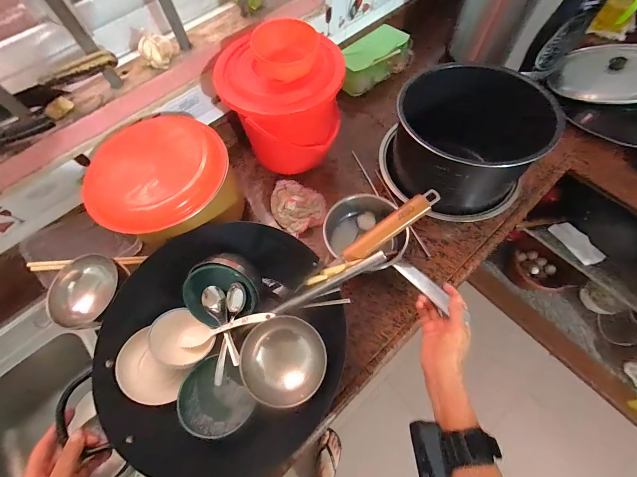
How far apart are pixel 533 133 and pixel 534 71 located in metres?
0.181

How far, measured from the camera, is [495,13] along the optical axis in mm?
637

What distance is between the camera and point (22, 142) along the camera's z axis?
1.410 feet

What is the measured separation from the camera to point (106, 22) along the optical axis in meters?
0.505

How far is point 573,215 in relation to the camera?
0.858m

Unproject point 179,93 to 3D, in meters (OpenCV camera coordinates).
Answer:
(-0.261, -0.272, 0.535)

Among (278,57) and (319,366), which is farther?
(278,57)

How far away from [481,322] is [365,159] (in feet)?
4.323

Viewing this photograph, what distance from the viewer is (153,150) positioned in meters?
0.491

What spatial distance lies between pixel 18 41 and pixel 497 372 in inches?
78.39

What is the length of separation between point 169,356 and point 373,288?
1.222ft

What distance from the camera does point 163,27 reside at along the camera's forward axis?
1.833 feet

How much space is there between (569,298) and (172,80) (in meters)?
1.470

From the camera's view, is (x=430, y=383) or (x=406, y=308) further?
(x=406, y=308)

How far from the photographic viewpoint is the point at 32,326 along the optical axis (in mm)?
541

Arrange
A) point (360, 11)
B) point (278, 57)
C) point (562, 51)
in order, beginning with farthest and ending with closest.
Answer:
point (360, 11) > point (562, 51) > point (278, 57)

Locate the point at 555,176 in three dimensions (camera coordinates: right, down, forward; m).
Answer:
(0.518, -0.136, 0.620)

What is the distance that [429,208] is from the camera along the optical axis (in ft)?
1.453

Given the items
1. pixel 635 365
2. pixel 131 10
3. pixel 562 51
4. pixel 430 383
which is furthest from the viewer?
pixel 635 365

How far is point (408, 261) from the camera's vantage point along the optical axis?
1.864 feet

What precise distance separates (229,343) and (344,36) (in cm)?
74.3

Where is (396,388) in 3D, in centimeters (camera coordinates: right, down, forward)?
(27.7, 53.6, 101.5)

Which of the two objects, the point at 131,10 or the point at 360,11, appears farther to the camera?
the point at 360,11
